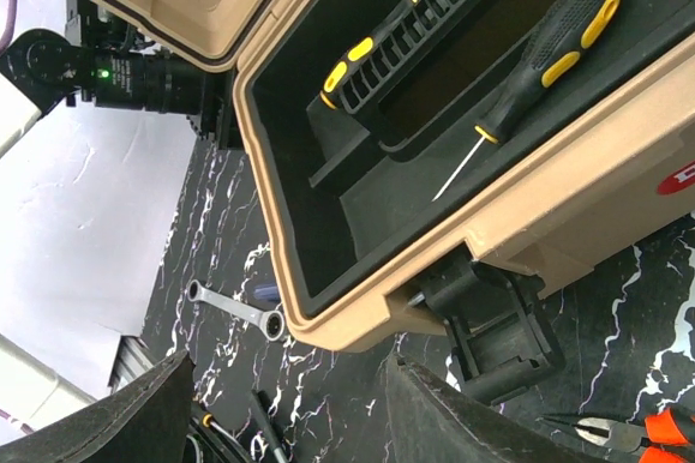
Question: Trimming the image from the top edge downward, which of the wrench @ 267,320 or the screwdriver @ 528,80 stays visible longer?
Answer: the wrench

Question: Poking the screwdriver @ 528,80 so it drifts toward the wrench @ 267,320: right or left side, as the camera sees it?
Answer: right

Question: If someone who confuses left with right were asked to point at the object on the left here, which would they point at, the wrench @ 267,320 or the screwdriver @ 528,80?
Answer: the screwdriver

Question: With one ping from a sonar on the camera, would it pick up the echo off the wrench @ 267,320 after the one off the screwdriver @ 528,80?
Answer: yes

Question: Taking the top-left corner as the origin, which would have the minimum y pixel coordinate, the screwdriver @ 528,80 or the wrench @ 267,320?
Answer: the screwdriver

